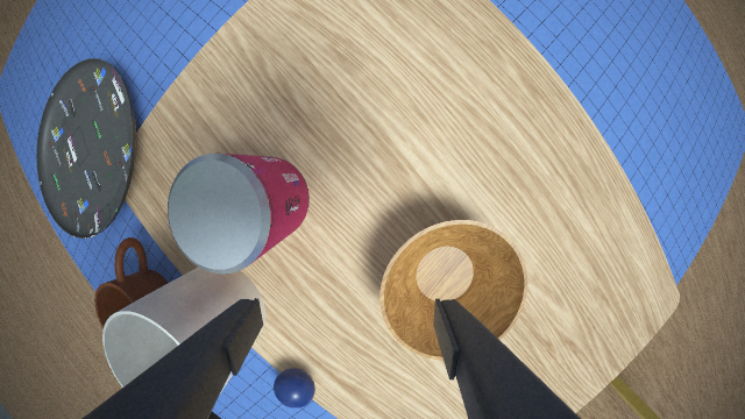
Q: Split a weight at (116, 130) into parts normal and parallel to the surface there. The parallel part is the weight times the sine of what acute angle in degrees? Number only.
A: 0
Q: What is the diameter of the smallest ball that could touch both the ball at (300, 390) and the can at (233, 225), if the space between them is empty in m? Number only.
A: 0.132
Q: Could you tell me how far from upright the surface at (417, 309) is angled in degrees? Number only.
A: 33
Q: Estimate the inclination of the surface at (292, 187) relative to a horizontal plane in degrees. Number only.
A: 90
